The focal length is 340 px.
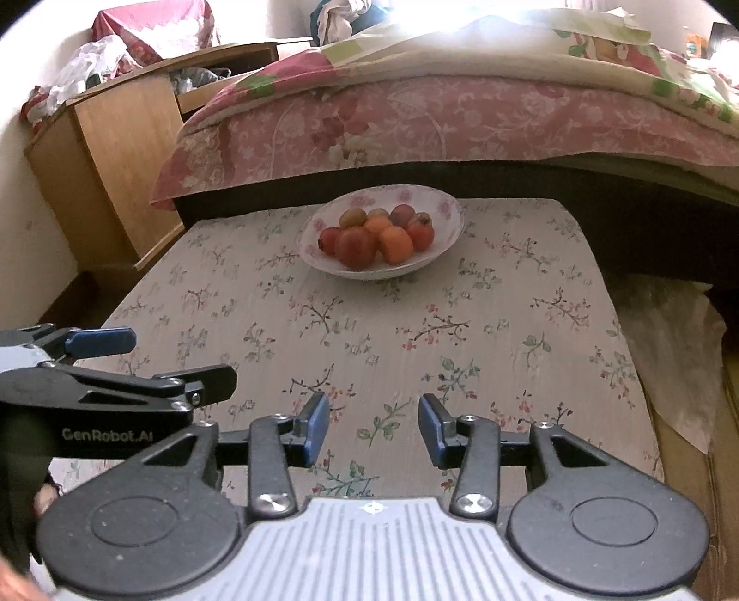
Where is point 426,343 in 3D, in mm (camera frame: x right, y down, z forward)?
(43, 18, 271)

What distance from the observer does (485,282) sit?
30.7 centimetres

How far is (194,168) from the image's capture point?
474mm

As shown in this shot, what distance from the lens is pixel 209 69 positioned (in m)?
0.919

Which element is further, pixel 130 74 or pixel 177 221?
pixel 177 221

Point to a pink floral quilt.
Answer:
(439,120)

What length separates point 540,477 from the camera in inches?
2.64

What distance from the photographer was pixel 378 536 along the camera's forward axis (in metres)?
0.049

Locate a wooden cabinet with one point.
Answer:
[120, 153]

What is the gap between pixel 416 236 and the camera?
330 millimetres

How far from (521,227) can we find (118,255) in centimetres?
101.9

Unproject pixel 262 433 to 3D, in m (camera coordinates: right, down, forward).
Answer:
(-0.029, 0.030, 0.085)

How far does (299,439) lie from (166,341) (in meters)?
0.307

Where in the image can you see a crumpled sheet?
(670,347)

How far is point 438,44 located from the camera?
0.322 metres

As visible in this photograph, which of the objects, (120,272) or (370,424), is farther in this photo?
(120,272)

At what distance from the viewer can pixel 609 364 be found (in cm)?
21.6

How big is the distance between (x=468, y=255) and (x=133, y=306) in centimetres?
42.4

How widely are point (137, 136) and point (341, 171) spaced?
714 millimetres

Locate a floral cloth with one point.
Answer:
(462, 324)

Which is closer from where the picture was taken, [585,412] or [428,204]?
[585,412]
